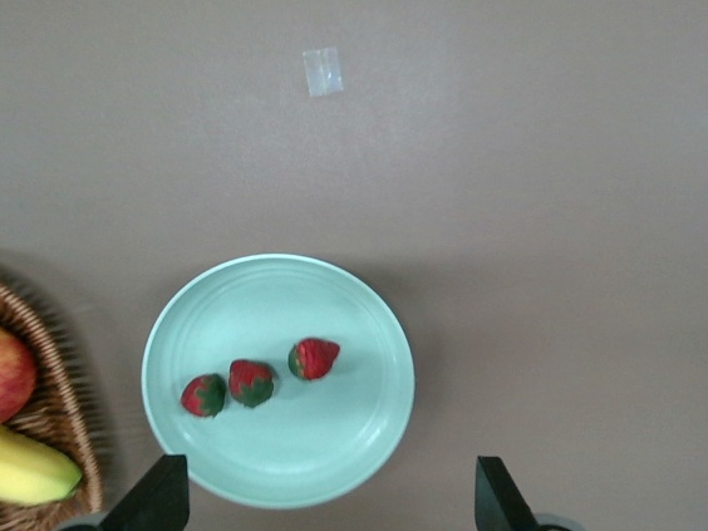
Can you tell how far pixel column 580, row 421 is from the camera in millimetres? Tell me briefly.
Pixel column 580, row 421 is at a depth of 387 mm.
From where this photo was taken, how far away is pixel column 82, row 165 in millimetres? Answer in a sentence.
In this image, the depth of pixel column 82, row 165 is roughly 347 mm.
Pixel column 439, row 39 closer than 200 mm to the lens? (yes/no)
No
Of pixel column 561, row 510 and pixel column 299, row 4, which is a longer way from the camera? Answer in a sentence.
Measured from the camera, the farther of pixel column 561, row 510 and pixel column 299, row 4 is pixel column 561, row 510.
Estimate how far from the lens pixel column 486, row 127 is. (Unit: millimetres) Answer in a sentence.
From the viewpoint of this photo, pixel column 486, row 127 is 350 mm away.
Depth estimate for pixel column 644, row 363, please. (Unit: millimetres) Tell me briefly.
The camera depth at pixel column 644, row 363 is 380 mm.
